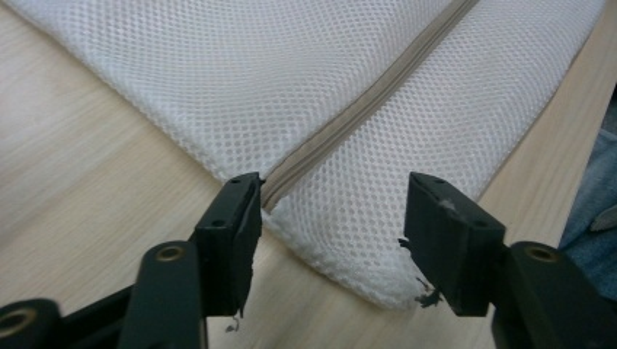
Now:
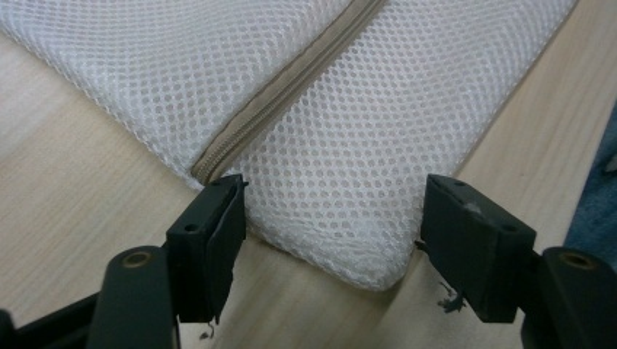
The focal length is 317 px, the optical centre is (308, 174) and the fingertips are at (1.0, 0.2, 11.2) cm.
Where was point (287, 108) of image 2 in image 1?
[329, 154]
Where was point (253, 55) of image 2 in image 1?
[307, 110]
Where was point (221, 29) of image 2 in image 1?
[280, 88]
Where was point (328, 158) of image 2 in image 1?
[358, 199]
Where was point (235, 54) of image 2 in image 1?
[292, 107]
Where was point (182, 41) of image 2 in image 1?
[248, 94]
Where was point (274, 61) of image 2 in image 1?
[322, 116]
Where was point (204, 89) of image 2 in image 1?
[267, 131]
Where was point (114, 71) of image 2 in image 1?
[191, 113]
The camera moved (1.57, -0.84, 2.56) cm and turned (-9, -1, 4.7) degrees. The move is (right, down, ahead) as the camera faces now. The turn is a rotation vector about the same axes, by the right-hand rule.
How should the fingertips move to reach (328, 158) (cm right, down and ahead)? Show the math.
Match in image 1: (358, 199)
Lens distortion: small
Without the rotation = (358, 199) rotated by (9, 1, -4.7) degrees = (364, 145)
Shift in x = 364 - 328 = 36 px
Pixels from centre = 364 - 308 = 56 px
Depth = (focal length * move right - pixels from centre * move ahead) / shift = (317 * 1.57 - 56 * 2.56) / 36 = (497.69 - 143.36) / 36 = 354.33 / 36 = 9.8 cm
Right of the camera = (x - centre x) * depth / focal length = (328 - 308) * 9.8 / 317 = 0.6 cm
Down from the camera = (y - centre y) * depth / focal length = (158 - 174) * 9.8 / 317 = -0.5 cm
From the fingertips = (right, down, depth) - fingertips = (0.6, -0.5, 9.8) - (1.0, 0.2, 11.2) = (-0.4, -0.7, -1.4) cm
Would the fingertips close on that exact spot? maybe
